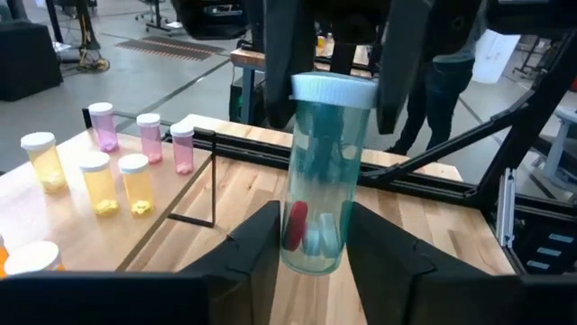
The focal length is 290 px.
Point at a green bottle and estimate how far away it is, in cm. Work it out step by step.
Pixel: (322, 176)
Endpoints: (296, 271), (336, 73)
Size in the image = √((336 − 296)² + (271 − 73)²) = 202 px
Physical size ≈ 6.7 cm
Distance from the camera = focal length × physical size ÷ size in the image = 290 × 6.7 ÷ 202 = 9.6 cm
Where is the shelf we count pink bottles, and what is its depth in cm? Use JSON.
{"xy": [144, 135], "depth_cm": 35.9}
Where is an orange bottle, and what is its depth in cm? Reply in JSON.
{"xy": [22, 257], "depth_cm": 17.8}
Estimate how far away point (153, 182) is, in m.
0.342
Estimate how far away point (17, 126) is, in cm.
213.2
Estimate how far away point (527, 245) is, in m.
0.621
